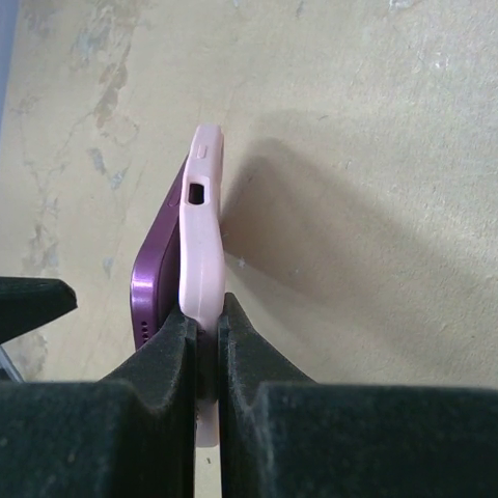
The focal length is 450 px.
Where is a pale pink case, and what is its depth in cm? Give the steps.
Position in the image: (202, 261)
Opposite edges: (180, 285), (224, 285)
Size in pixels = 224 − 180 = 44 px
True size ≈ 1.2 cm
Depth = focal length × true size / size in pixels = 450 × 1.2 / 44 = 12.3 cm
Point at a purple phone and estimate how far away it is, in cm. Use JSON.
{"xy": [157, 264], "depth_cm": 12.1}
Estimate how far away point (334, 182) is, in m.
0.211
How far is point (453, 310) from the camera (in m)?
0.171
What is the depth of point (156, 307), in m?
0.120
